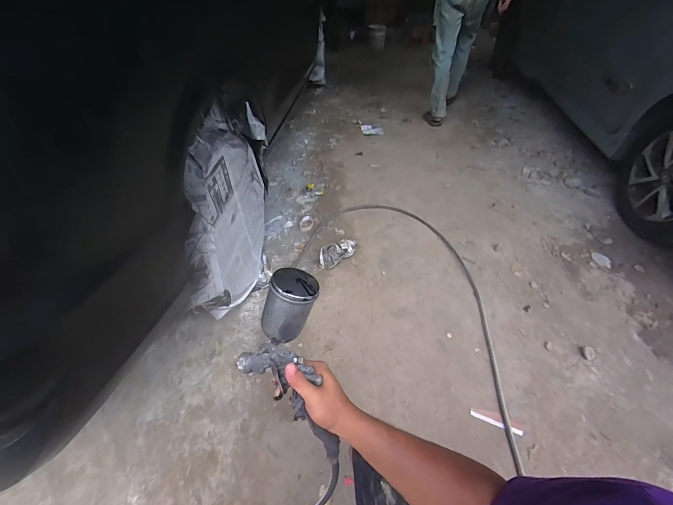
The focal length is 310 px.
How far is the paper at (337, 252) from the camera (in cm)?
137.2
